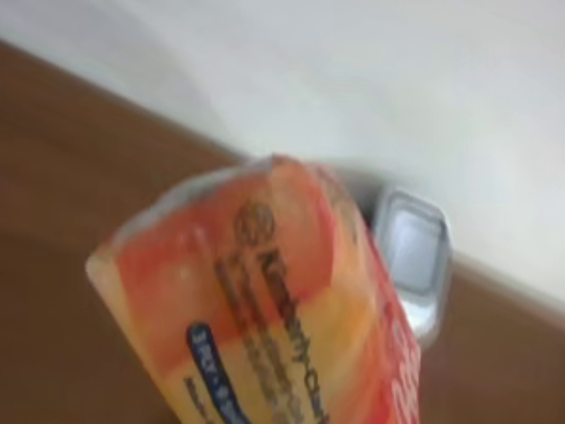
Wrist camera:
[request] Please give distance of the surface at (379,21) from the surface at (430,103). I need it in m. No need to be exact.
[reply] 0.09
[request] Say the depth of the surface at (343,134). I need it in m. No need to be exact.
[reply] 0.56
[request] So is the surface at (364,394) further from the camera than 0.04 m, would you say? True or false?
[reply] True.
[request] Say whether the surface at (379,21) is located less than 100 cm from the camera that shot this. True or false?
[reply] True.
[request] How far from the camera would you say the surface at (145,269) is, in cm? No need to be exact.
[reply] 6
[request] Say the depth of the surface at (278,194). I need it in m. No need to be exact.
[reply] 0.06
